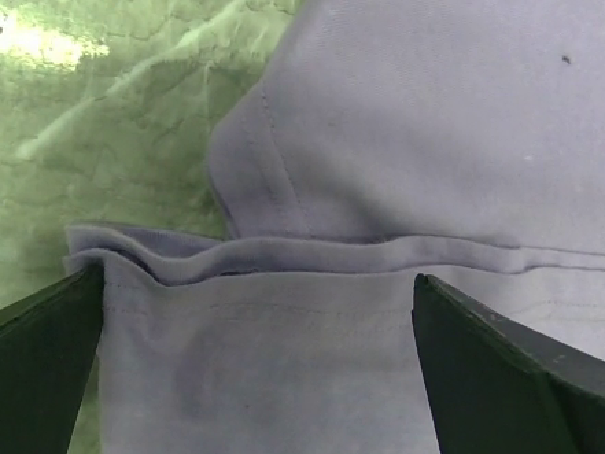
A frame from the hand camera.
Prompt: From the camera's point of view, which is nearer: the spot at pixel column 591, row 401 or the spot at pixel column 390, row 216? Format: JSON
Response: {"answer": "spot at pixel column 591, row 401"}

Prompt: Check: the spot at pixel column 111, row 214 nearer than 400 mm to camera? Format: JSON
Response: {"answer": true}

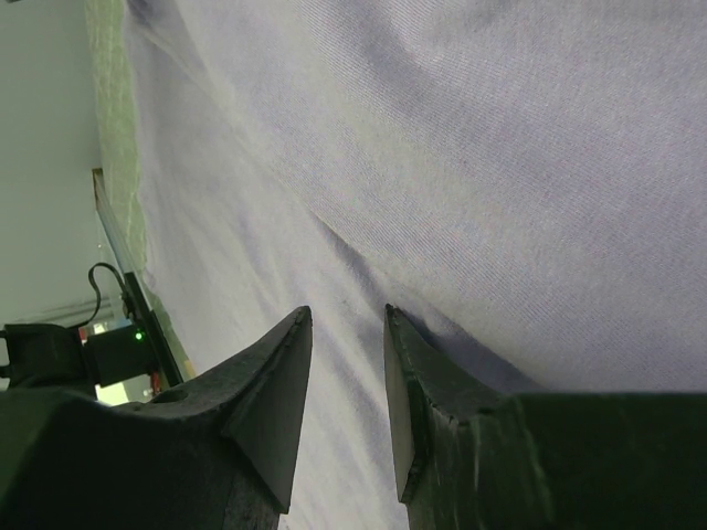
Prompt: From the camera's point of view, which is nearer: the spot at pixel column 647, row 91 or the spot at pixel column 244, row 286? Format: JSON
Response: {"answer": "spot at pixel column 647, row 91"}

Prompt: Check: the spot at pixel column 325, row 150 nearer than 65 mm to camera? Format: JSON
Response: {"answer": false}

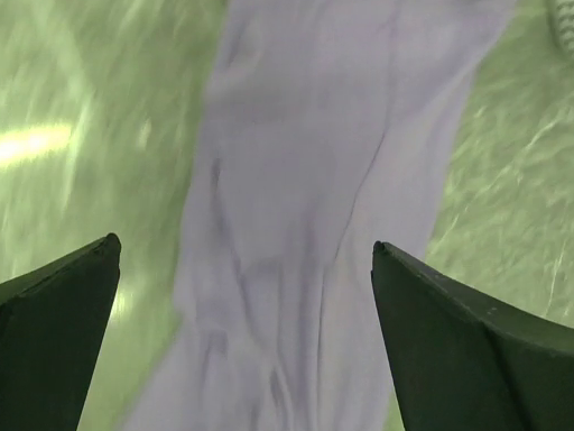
Prompt: From the camera's point of view, which is nearer: the spot at pixel column 28, row 102 or the spot at pixel column 433, row 46? Format: JSON
Response: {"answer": "spot at pixel column 28, row 102"}

Prompt: Check: the spot at pixel column 417, row 250 nearer than 600 mm to camera? Format: JSON
Response: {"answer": true}

